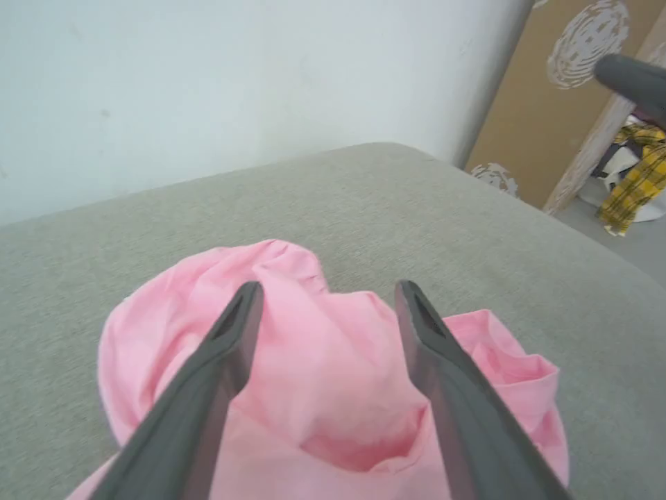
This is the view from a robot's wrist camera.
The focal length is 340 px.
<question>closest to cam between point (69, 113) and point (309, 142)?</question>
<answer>Point (69, 113)</answer>
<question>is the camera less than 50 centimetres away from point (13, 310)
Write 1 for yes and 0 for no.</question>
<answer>1</answer>
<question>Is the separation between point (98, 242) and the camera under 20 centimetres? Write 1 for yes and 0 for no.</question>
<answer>0</answer>
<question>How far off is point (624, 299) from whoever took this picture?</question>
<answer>Approximately 31.9 centimetres</answer>
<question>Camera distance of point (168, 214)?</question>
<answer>Approximately 33.5 centimetres</answer>
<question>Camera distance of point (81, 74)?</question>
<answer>Approximately 38.1 centimetres</answer>
